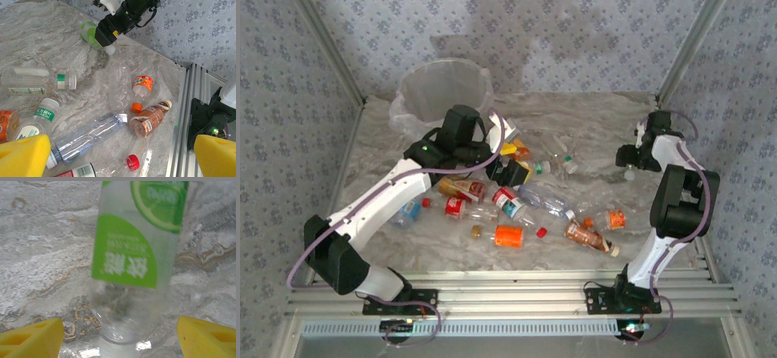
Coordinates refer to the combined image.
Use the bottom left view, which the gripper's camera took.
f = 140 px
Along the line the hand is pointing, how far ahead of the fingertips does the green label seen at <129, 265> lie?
1.2 cm
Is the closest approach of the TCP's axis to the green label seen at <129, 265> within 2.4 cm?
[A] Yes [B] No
B
